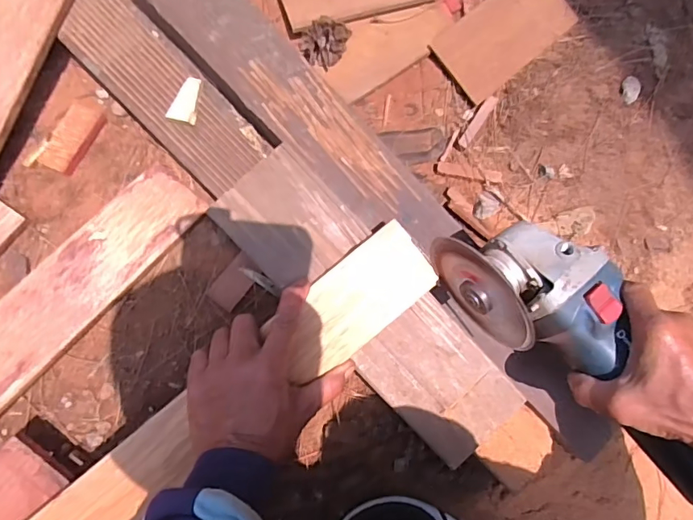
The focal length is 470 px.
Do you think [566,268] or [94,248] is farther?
[94,248]

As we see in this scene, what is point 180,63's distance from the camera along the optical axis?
44.1 cm

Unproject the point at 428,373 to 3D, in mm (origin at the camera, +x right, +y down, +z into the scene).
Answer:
(72, 99, 395)

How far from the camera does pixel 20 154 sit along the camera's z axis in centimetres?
45.9

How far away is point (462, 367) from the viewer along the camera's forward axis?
39.6 cm

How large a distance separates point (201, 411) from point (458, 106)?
385 millimetres

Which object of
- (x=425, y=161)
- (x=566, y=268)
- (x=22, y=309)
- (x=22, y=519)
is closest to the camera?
(x=566, y=268)

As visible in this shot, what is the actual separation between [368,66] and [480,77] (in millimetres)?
117

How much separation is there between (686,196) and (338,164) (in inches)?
15.04

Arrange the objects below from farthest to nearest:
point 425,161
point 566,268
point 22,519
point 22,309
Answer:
point 425,161 > point 22,309 > point 22,519 > point 566,268

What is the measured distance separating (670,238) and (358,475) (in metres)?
0.41

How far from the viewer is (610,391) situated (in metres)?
0.31

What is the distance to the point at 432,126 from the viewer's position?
49.6 cm

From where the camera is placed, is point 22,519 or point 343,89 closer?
point 22,519

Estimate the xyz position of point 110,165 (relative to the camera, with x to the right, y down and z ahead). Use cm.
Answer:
(-21.5, -8.5, 46.3)

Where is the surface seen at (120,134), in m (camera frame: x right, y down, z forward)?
(-0.209, -0.116, 0.471)

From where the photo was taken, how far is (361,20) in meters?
0.49

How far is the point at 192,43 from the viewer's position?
1.432 ft

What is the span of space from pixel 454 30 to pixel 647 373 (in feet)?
1.28

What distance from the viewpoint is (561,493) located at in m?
0.44

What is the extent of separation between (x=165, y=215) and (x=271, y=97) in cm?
14.4

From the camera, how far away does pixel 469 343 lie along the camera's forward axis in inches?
15.71

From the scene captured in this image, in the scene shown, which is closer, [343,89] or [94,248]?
[94,248]
